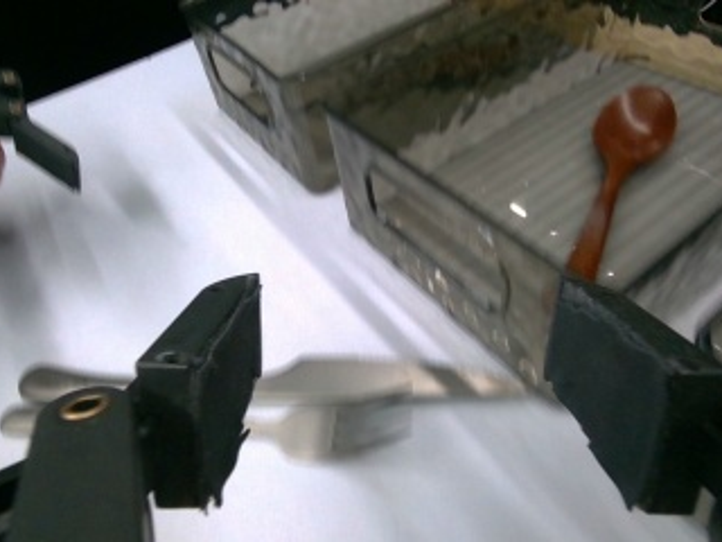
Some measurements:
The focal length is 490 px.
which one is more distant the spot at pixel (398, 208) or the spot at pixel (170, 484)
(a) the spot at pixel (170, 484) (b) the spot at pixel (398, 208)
(b) the spot at pixel (398, 208)
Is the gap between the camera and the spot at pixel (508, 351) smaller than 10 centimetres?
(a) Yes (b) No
(b) No
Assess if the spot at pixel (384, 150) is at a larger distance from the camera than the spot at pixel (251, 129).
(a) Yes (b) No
(b) No
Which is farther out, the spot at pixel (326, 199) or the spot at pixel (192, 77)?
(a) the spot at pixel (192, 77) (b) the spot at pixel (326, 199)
(a) the spot at pixel (192, 77)
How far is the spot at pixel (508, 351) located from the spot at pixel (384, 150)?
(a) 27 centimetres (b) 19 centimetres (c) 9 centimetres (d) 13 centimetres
(c) 9 centimetres
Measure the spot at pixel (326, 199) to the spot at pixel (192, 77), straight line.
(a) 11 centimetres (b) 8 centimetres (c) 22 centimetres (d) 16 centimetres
(c) 22 centimetres
